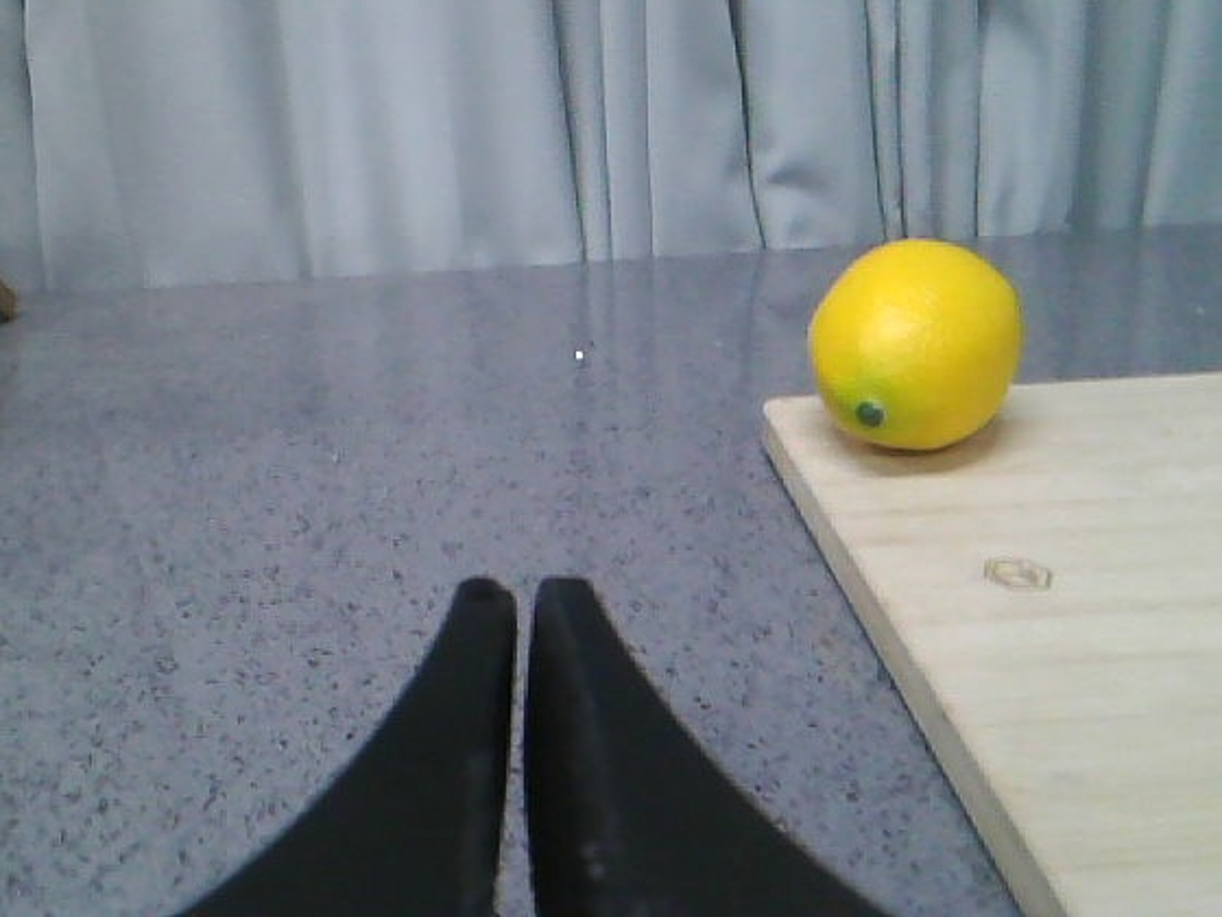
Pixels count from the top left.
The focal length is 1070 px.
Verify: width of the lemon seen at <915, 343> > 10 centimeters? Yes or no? No.
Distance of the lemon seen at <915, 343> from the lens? 33.9 centimeters.
